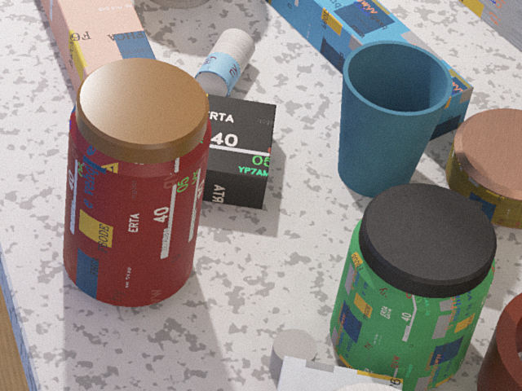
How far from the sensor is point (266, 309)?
0.926m

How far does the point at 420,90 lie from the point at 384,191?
14.6 cm

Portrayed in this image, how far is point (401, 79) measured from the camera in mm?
995

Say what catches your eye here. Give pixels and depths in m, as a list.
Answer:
- battery (226, 62): 1.037 m

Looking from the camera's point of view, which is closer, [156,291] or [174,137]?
[174,137]

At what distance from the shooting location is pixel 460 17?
1143mm

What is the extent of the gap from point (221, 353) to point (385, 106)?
216 millimetres

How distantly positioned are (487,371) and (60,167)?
0.992 ft

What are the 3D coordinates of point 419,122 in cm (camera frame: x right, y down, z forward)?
(9.7, -4.5, 94.3)

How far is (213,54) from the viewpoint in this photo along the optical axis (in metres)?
1.044

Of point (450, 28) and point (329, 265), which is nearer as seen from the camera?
point (329, 265)

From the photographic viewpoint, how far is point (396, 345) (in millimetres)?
859

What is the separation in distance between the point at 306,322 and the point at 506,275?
138 millimetres

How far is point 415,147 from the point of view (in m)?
0.966

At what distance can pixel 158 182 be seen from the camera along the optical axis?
83.2 cm

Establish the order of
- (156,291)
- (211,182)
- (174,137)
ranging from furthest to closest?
(211,182) > (156,291) > (174,137)

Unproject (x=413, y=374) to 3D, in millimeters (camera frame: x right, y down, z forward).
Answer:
(87, 102, 876)

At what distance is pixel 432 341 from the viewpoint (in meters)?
0.856
